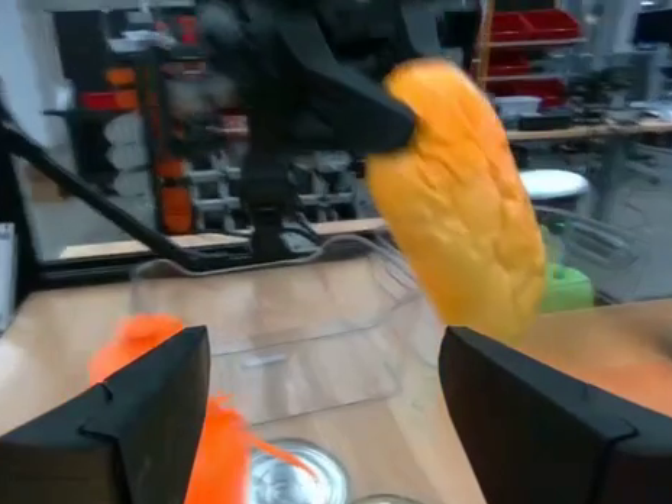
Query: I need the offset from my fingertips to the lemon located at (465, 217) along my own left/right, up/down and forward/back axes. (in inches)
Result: The lemon located at (465, 217) is 2.3 inches right, 0.4 inches up and 2.8 inches forward.
